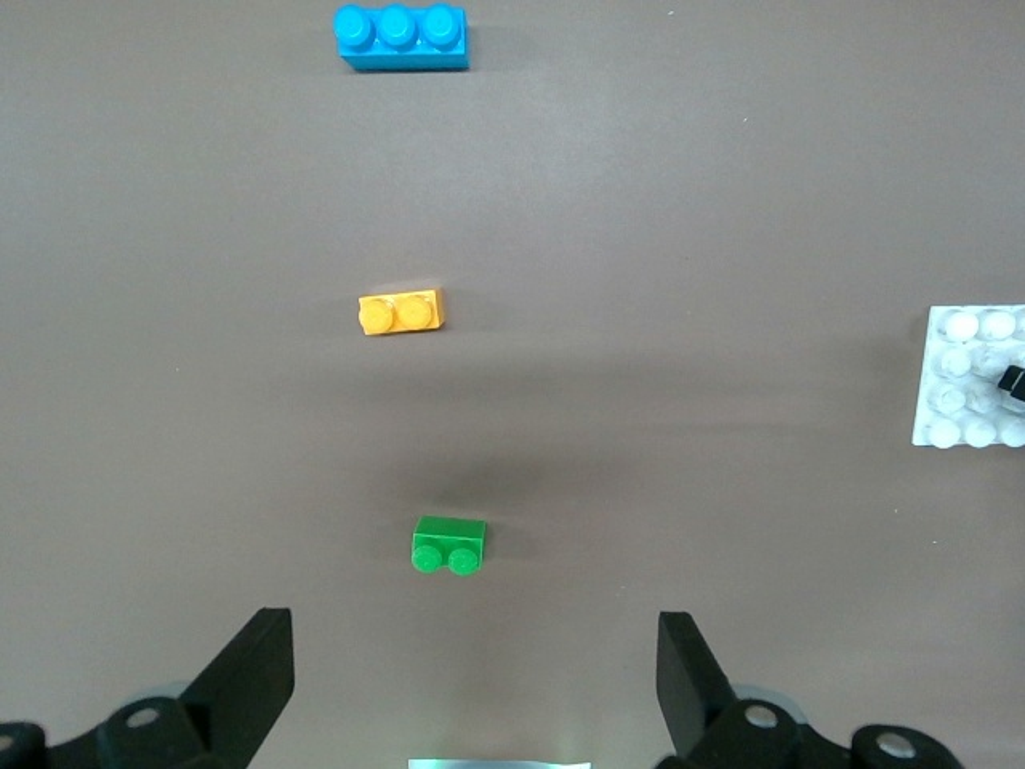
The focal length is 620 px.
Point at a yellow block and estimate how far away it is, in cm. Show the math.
Position in the image: (418, 311)
Endpoints: (359, 317), (442, 308)
Size in the image = sqrt((442 - 359)^2 + (317 - 308)^2) = 83 px
Real size: about 6.8 cm
Distance = focal length * real size / size in the image = 620 * 6.8 / 83 = 50.8 cm
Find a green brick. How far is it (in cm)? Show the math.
Position in the image: (450, 543)
Endpoints: (412, 543), (482, 549)
Size in the image = sqrt((482 - 412)^2 + (549 - 543)^2) = 70 px
Real size: about 6.3 cm
Distance = focal length * real size / size in the image = 620 * 6.3 / 70 = 55.8 cm
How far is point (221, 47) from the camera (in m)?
0.49
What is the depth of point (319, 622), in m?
0.62
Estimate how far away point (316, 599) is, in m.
0.62
